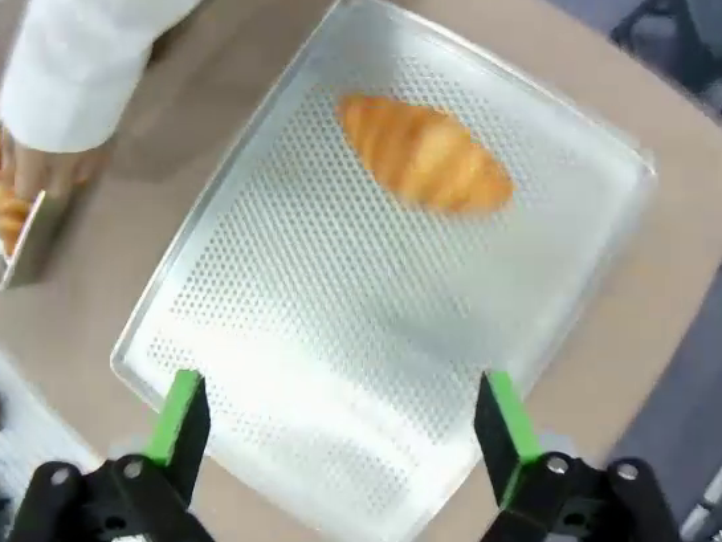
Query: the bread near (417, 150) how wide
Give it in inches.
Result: 3 inches
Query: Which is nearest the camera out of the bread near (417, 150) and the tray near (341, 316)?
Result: the bread
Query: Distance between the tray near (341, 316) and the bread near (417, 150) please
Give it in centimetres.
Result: 14 centimetres
